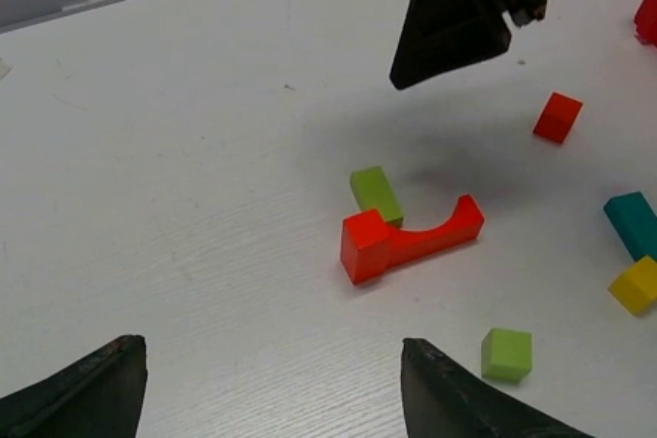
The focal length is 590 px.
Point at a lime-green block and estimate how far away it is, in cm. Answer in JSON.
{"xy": [370, 185], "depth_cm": 44.0}
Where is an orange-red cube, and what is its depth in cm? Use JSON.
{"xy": [562, 110], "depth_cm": 45.1}
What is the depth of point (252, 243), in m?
0.434
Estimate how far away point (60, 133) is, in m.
0.490
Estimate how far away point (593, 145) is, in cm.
46.7
